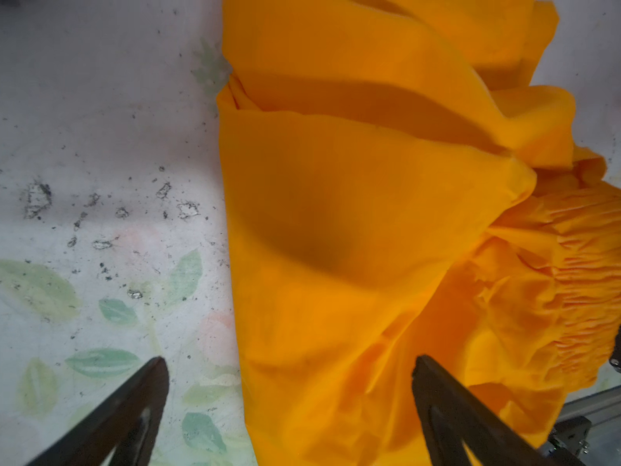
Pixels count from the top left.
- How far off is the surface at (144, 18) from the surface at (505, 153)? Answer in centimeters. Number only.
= 18.2
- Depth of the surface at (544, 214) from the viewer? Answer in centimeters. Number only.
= 14.8
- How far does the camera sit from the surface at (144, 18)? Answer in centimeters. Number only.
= 11.7
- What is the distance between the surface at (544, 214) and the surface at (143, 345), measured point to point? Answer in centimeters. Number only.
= 24.0
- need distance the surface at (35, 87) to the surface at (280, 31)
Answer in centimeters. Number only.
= 11.4
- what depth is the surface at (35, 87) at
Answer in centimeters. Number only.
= 10.9
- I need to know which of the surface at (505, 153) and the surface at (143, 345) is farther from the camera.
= surface at (143, 345)
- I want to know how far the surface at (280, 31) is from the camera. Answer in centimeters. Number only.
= 11.2
